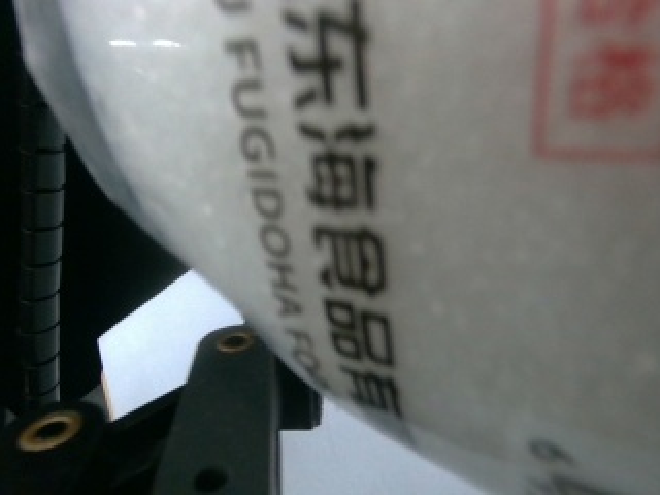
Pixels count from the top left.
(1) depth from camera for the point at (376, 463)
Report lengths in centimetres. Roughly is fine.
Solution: 21 centimetres
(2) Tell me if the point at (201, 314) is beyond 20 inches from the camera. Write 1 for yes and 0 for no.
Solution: 0
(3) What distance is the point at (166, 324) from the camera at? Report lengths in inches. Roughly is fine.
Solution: 14 inches
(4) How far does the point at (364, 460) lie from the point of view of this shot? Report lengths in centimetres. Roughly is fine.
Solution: 21 centimetres
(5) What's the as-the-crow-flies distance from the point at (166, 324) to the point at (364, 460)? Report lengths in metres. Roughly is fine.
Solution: 0.21 metres
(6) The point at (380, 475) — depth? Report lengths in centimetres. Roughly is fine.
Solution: 21 centimetres
